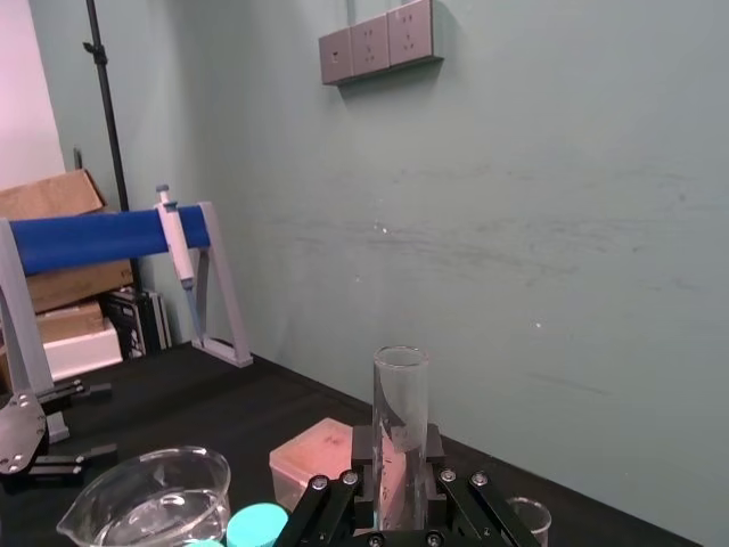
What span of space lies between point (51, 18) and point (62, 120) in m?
0.437

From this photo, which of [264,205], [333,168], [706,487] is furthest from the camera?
[264,205]

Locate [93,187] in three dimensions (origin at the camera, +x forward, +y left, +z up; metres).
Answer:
(1.688, 1.044, 0.354)

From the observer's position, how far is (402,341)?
93.8 centimetres

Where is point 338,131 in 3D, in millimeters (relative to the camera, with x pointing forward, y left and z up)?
(933, 63, 311)

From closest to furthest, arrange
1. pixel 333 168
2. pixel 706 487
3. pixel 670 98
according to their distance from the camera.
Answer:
pixel 670 98
pixel 706 487
pixel 333 168

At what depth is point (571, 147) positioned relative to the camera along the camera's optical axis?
0.633 metres

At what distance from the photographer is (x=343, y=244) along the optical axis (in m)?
0.997

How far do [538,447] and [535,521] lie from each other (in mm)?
458

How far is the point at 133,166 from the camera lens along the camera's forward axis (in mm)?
1695

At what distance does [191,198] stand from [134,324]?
567 mm

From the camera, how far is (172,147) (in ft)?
4.750

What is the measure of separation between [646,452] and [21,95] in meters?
2.830

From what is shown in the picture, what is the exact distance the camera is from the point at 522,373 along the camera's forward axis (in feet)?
2.499

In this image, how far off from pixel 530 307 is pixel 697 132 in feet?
1.055

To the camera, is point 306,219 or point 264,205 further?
point 264,205

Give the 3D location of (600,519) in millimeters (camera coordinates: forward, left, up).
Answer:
(399, -208, -214)

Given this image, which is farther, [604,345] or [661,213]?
[604,345]

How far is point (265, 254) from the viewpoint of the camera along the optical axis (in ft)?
3.977

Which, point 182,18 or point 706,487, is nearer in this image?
point 706,487

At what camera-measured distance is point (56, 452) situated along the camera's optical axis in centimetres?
53.9

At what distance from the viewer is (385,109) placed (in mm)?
842

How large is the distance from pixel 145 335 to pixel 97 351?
1.925 ft
